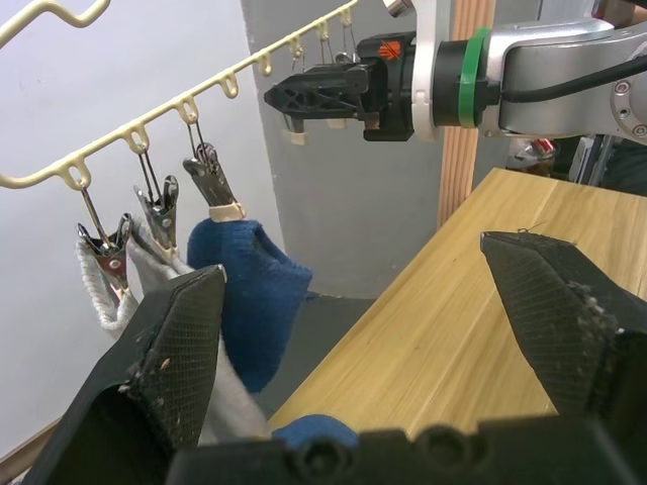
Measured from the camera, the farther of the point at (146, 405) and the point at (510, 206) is the point at (510, 206).
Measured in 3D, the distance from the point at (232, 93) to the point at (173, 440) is twenty-one centimetres.
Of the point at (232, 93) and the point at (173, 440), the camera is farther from the point at (232, 93).
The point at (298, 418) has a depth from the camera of thirty-one centimetres.
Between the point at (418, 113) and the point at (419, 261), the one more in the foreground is the point at (418, 113).
